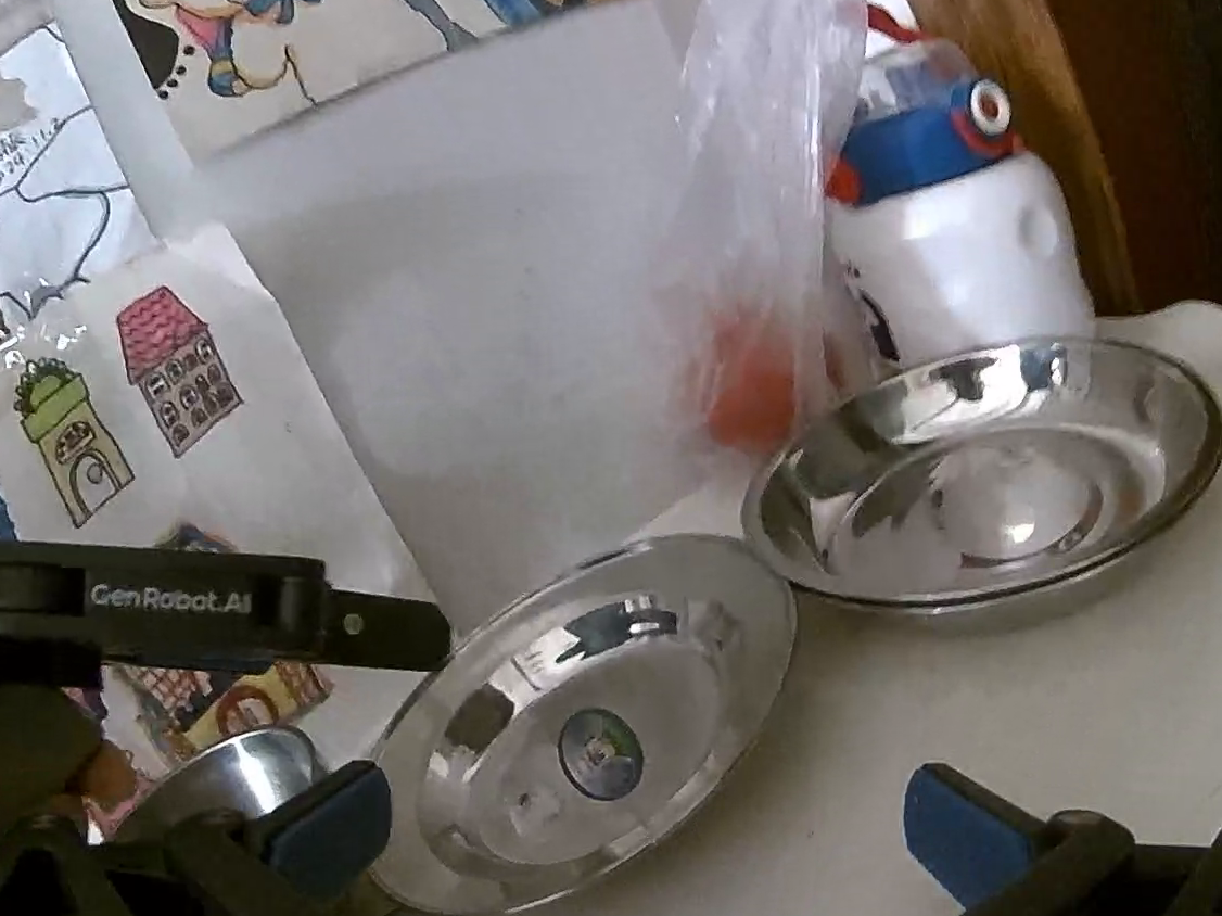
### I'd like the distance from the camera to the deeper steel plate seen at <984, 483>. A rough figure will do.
Its depth is about 261 mm.

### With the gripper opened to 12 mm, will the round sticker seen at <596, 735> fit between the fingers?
No

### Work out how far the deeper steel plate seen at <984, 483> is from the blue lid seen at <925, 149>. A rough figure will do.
Close to 139 mm.

